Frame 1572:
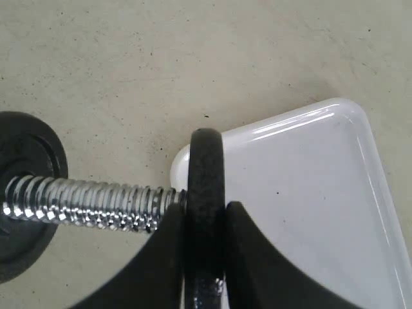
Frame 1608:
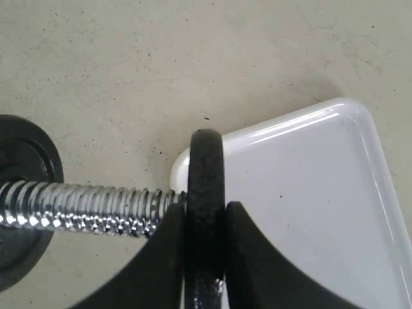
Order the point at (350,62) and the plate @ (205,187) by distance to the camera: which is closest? Looks like the plate @ (205,187).
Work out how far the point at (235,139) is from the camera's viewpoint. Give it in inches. Depth: 11.0 inches.
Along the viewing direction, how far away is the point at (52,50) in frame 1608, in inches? Around 10.3 inches.
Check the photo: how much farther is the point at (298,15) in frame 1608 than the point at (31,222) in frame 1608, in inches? The point at (298,15) in frame 1608 is 5.5 inches farther back.
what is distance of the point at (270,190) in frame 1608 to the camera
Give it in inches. Looks like 11.3 inches.
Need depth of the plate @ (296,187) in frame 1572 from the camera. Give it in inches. I'd estimate 11.8 inches.
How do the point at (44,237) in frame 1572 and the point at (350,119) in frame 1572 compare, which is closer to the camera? Closer: the point at (44,237) in frame 1572
